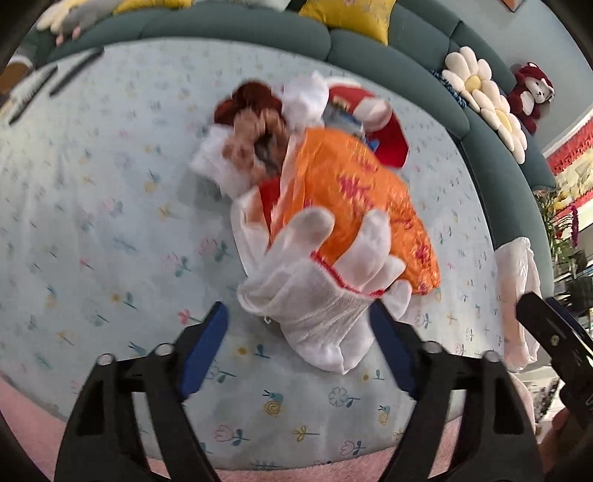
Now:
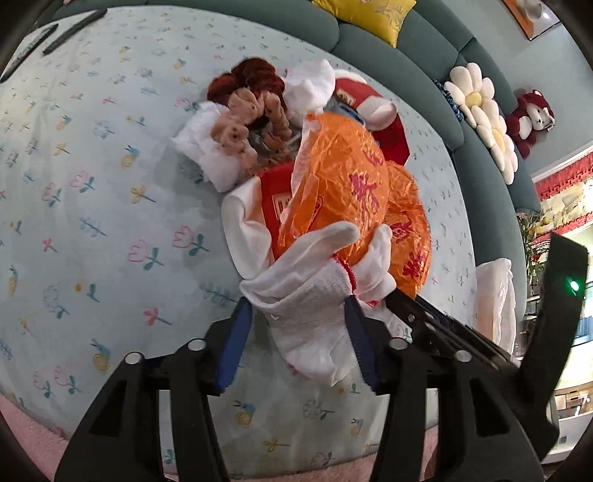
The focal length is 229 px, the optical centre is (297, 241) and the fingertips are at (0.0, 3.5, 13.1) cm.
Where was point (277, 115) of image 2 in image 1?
[278, 131]
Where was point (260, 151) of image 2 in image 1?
[269, 164]
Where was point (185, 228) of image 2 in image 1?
[209, 238]
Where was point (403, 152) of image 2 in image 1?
[403, 148]
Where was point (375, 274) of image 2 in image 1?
[371, 262]
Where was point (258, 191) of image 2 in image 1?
[258, 200]
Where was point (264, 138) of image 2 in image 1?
[270, 152]
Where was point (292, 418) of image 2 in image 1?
[319, 406]
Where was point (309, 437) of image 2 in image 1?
[337, 426]
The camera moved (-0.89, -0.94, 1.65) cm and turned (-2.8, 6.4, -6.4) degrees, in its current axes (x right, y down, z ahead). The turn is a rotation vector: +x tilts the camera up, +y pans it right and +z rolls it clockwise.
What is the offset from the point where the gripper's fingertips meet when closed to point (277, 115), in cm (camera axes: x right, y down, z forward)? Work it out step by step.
Match in image 1: (278, 131)
Lens distortion: too large to triangulate
Depth by eye ≈ 14.6 cm
Right of the camera ≈ -1.5 cm
Down from the camera ≈ -9.0 cm
Offset = (right, down, depth) - fingertips = (-1.5, -9.0, 14.6) - (0.0, 3.5, 13.1) = (-1.5, -12.5, 1.5) cm
If I closed now, would that point be between the fingertips? no
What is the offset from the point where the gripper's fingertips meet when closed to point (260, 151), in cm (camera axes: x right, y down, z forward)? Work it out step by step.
Match in image 1: (269, 164)
Lens distortion: small
Without the rotation = (269, 164) rotated by (2.8, -6.4, 6.4) degrees = (252, 146)
Parallax in x = 252 - 260 = -8 px, too small to triangulate
Depth by eye ≈ 16.2 cm
Right of the camera ≈ -2.8 cm
Down from the camera ≈ -6.7 cm
Offset = (right, down, depth) - fingertips = (-2.8, -6.7, 16.2) - (0.0, 3.5, 13.1) = (-2.8, -10.2, 3.1) cm
If I closed now, would that point be between the fingertips? no
